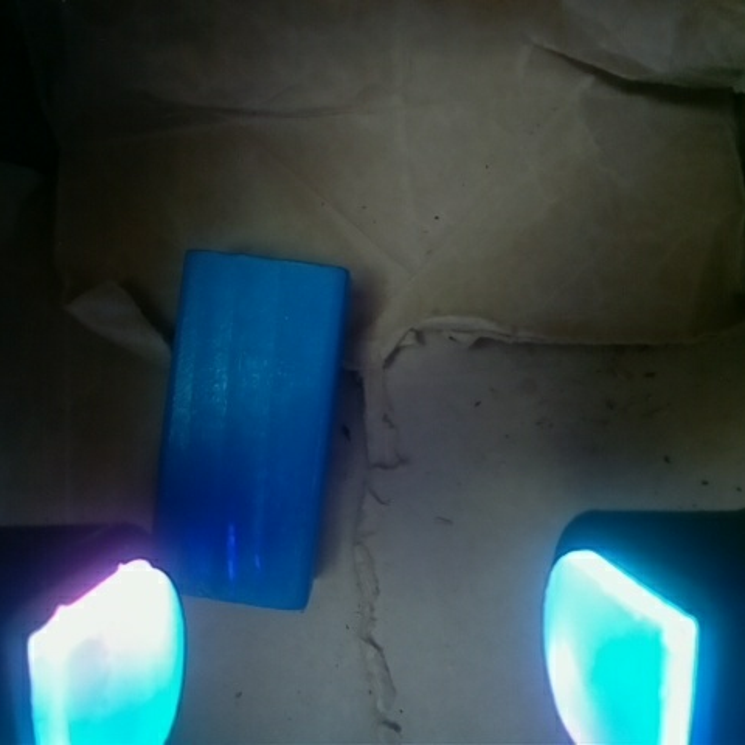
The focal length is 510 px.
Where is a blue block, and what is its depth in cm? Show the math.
Pixel: (261, 325)
Edge pixels: (227, 600), (268, 260)
Span in the image = sqrt((268 - 227)^2 + (600 - 260)^2) = 342 px
True span: about 6.4 cm
Depth = focal length * true span / span in the image = 510 * 6.4 / 342 = 9.5 cm
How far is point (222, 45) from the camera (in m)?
0.102
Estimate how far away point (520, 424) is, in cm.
11.1
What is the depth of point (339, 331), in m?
0.096
